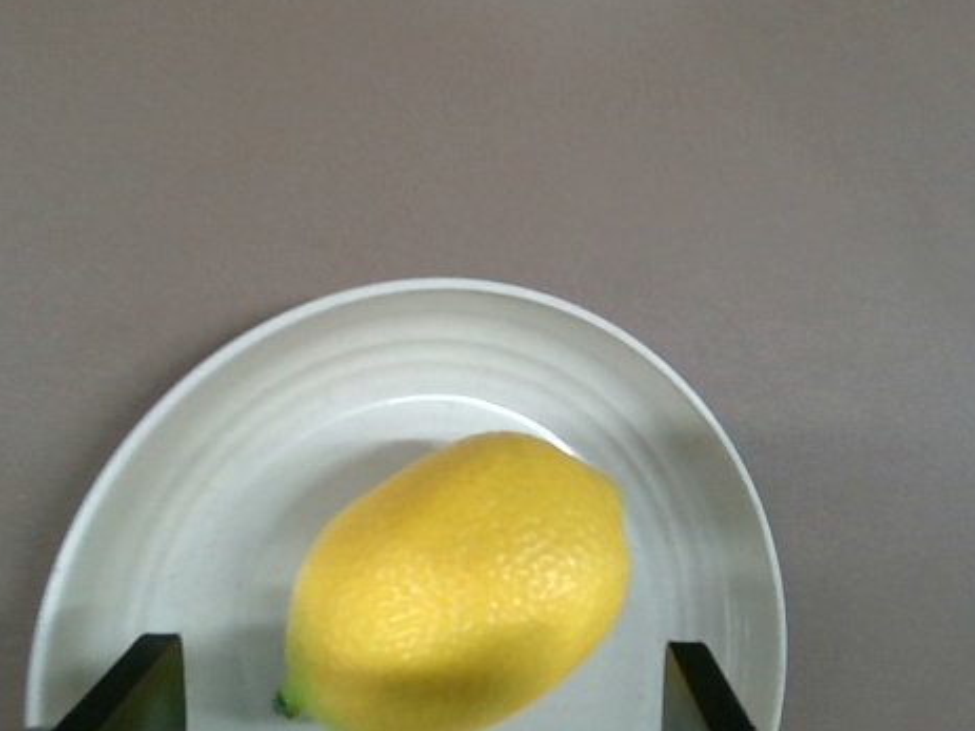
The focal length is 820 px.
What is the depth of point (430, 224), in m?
0.238
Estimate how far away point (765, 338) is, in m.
0.274
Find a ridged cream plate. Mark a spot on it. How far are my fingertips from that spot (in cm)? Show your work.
Where the fingertips would meet: pixel (424, 680), depth ≈ 16.4 cm
Ridged cream plate: pixel (196, 525), depth ≈ 19.9 cm
Forward = object depth - fingertip depth = 19.9 - 16.4 = 3.5 cm
Right of the fingertips ≈ -5.8 cm
Down from the fingertips ≈ -2.4 cm
Distance = sqrt(forward^2 + right^2 + down^2) = sqrt(3.5^2 + (-5.8)^2 + (-2.4)^2) = 7.2 cm
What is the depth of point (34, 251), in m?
0.203
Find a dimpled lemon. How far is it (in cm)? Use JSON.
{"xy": [472, 578], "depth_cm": 16.7}
